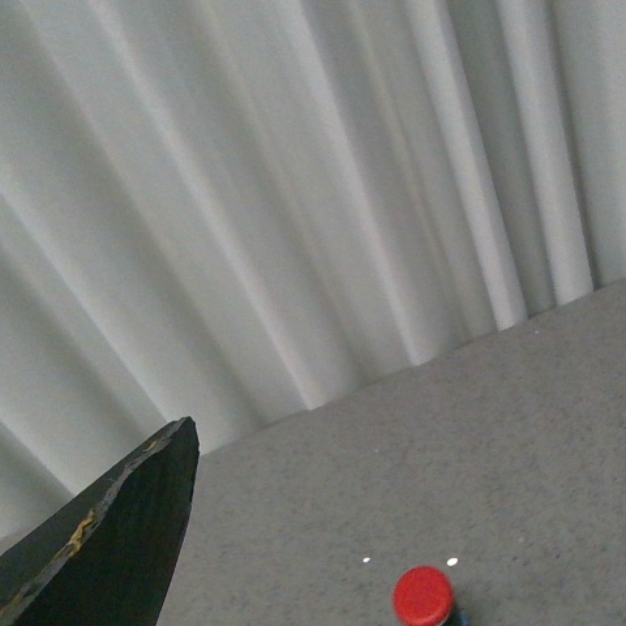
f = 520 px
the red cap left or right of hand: right
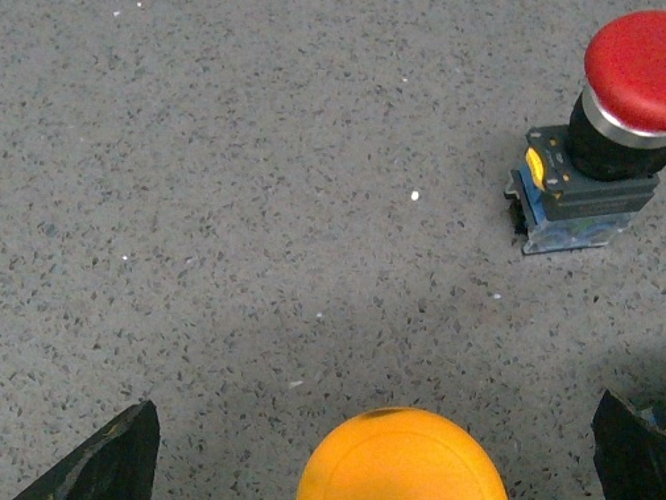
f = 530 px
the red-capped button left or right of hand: right
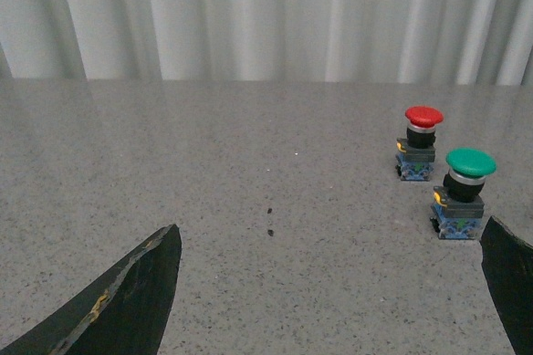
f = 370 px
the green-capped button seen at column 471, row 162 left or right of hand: right
